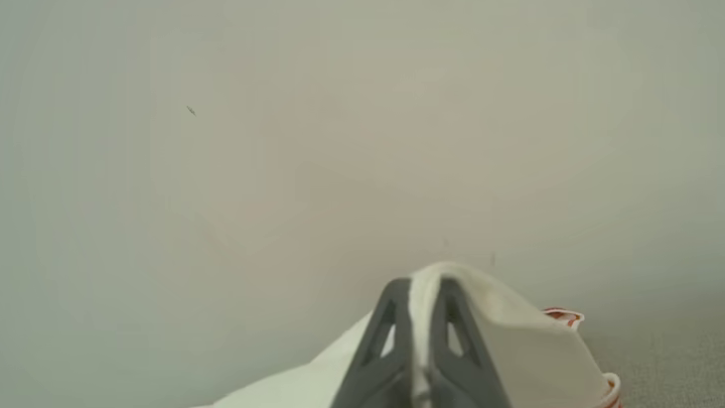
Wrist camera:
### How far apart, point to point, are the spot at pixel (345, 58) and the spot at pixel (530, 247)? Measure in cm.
approximately 21.7 centimeters

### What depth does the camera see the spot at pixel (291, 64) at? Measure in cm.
approximately 39.0 centimeters

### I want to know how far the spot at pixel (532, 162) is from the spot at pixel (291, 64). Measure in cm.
approximately 19.9 centimeters

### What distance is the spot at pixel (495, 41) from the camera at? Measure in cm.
approximately 34.1 centimeters

